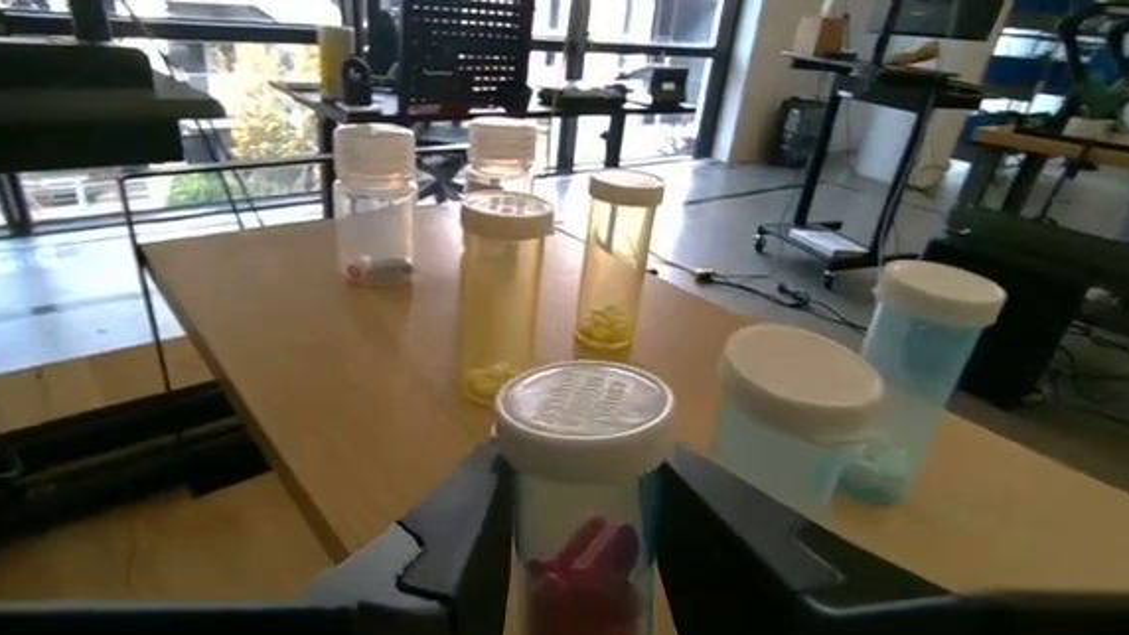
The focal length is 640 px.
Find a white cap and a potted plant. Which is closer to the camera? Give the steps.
White cap: pixel (583, 411), depth ≈ 9.3 cm
Potted plant: pixel (1092, 127), depth ≈ 226.0 cm
Depths: 9.3 < 226.0
Closer: white cap
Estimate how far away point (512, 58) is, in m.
2.076
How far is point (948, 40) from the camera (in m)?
2.806
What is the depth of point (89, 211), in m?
2.927
